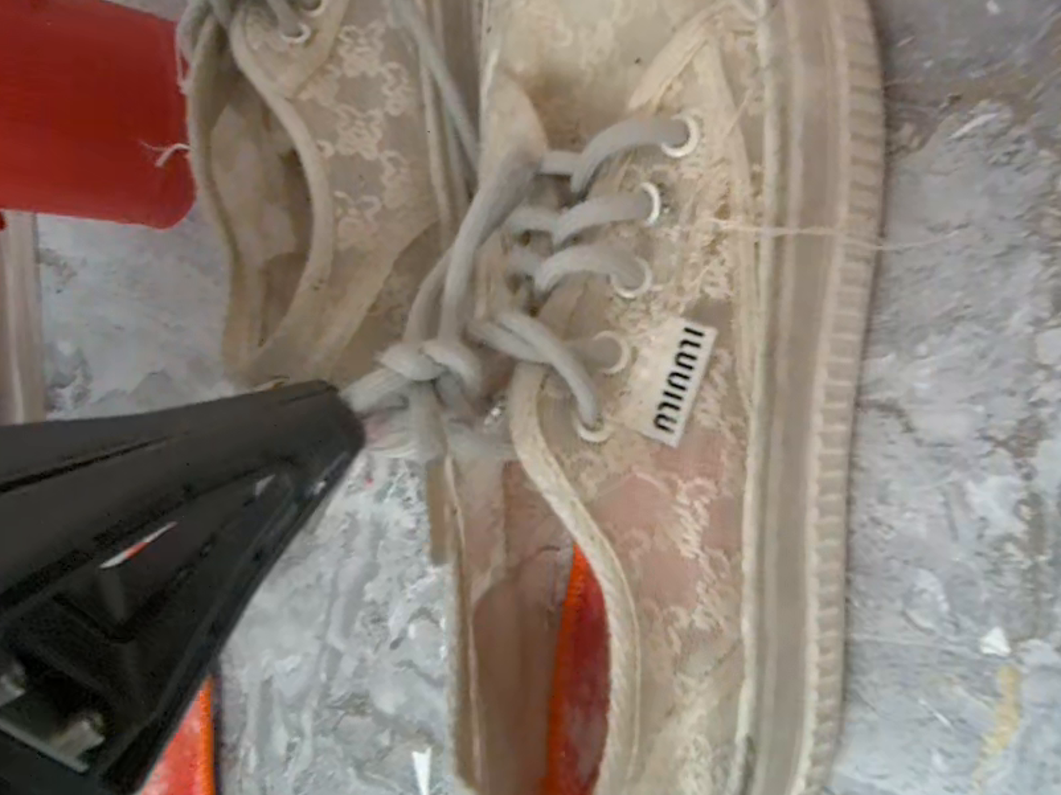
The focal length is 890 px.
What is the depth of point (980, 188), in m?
0.204
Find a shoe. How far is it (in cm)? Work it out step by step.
Location: (660, 254)
Endpoints: (412, 318), (859, 353)
Size in pixels = sqrt((859 - 412)^2 + (353 - 318)^2) = 448 px
Real size: about 10.5 cm
Distance from the camera = focal length * real size / size in pixels = 890 * 10.5 / 448 = 20.9 cm
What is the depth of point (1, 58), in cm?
33.9
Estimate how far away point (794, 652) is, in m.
0.207
